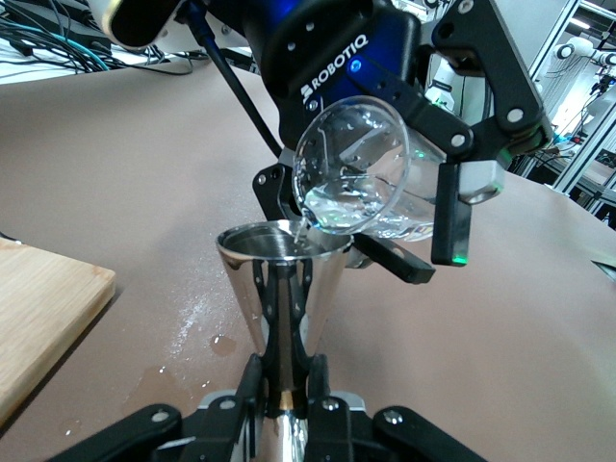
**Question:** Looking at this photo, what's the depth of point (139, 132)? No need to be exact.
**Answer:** 0.49 meters

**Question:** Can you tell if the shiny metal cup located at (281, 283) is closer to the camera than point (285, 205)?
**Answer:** Yes

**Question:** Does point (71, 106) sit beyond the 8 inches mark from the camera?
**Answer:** Yes

